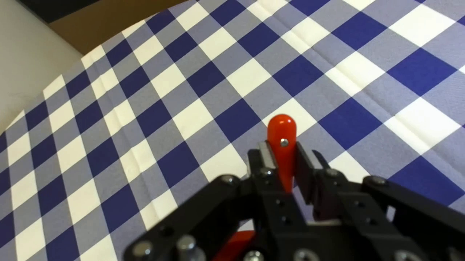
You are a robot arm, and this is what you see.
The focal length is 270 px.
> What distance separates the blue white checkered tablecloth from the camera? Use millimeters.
roughly 370 mm
